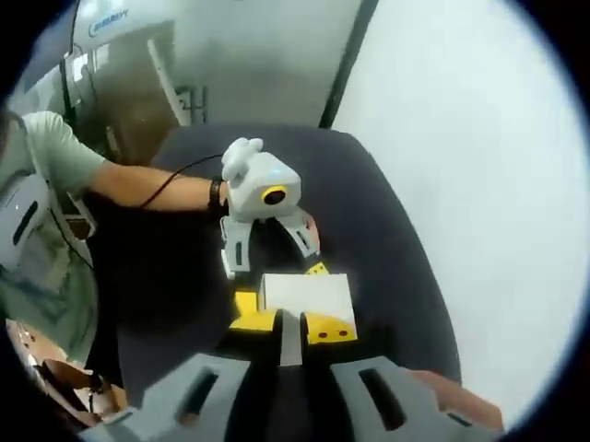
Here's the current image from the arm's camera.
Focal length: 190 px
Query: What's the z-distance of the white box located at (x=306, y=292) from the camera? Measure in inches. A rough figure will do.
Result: 5 in.
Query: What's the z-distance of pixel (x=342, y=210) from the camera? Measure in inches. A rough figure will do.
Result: 17 in.
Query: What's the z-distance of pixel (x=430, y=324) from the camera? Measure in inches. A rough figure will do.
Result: 12 in.
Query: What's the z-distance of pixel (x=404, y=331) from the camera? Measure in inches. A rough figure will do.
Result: 12 in.
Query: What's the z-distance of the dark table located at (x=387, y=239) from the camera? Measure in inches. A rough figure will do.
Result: 17 in.
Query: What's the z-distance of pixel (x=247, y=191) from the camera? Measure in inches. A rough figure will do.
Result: 7 in.
